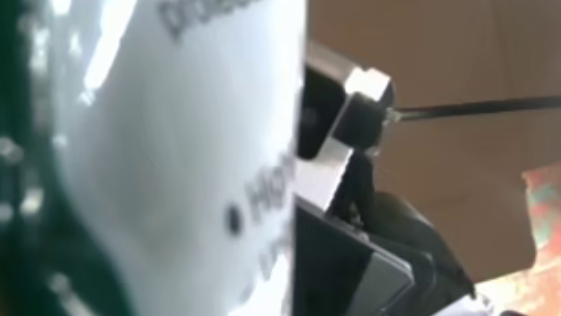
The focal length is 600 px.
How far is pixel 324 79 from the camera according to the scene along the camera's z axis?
244 mm

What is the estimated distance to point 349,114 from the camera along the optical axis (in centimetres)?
25.1

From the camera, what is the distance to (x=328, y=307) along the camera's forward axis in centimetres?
24.4

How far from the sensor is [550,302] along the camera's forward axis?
3.050m

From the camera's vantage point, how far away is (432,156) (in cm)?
123.1

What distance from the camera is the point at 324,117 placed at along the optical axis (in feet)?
0.822

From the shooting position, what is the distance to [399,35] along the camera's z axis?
1.150 meters

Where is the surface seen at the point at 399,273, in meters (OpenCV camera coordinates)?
(0.046, 0.045, 0.241)

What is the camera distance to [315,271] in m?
0.245

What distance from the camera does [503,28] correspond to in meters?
1.196
